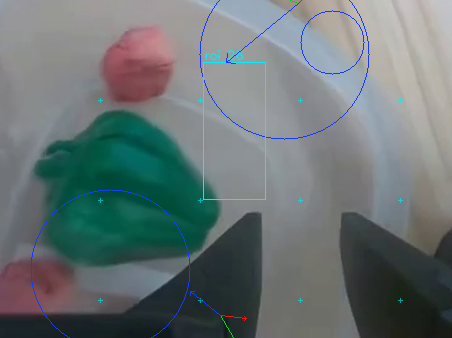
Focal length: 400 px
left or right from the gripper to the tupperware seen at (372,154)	Right.
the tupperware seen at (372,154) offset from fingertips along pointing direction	115mm.
